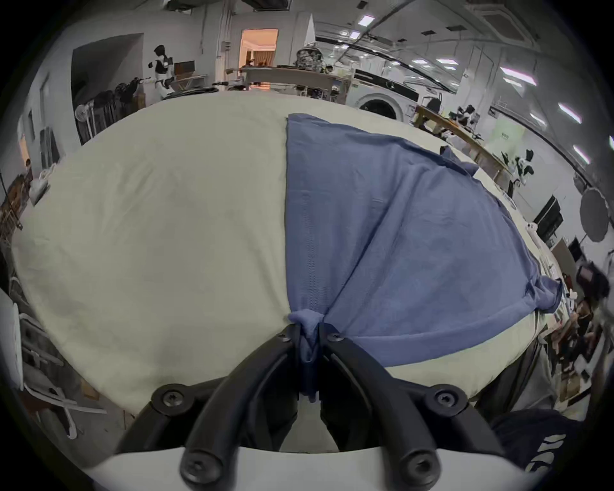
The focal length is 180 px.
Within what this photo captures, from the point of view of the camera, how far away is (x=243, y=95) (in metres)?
0.552

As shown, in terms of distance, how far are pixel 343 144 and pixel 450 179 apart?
0.275m

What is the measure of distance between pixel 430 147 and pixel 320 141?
1.861 feet

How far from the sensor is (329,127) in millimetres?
321

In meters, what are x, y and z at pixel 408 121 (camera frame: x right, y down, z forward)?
(0.886, -1.091, 1.191)

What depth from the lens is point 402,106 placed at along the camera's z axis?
109.4 centimetres

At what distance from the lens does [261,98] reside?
0.518 metres

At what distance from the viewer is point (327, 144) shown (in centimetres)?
26.8

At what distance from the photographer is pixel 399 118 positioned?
3.901 ft

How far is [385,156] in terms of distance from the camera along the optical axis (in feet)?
0.963

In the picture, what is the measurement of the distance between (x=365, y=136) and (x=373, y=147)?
34 millimetres

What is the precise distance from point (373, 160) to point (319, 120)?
0.530 feet

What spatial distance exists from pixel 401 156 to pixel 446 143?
1.036 meters

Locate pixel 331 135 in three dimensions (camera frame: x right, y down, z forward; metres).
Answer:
(0.044, -0.204, 0.294)

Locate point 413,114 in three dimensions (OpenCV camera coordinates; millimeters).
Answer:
(913, -1138, 1129)

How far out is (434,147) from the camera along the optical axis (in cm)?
56.8

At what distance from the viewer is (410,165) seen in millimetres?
296
